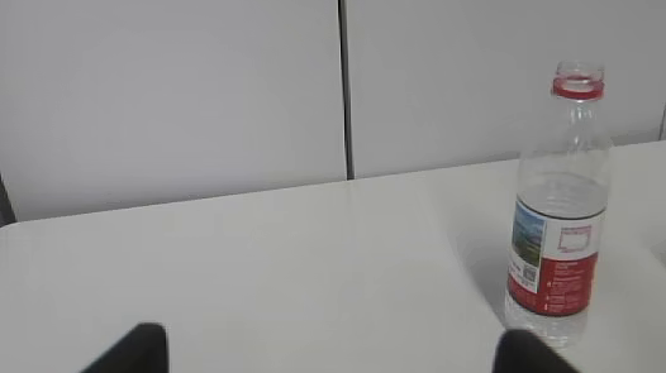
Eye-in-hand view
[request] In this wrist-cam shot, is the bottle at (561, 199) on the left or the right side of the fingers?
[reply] Right, no doubt.
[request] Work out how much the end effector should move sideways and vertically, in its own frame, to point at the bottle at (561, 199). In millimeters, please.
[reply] It's 154 millimeters right and 82 millimeters down.
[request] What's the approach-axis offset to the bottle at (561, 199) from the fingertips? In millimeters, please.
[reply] Looks like 286 millimeters.
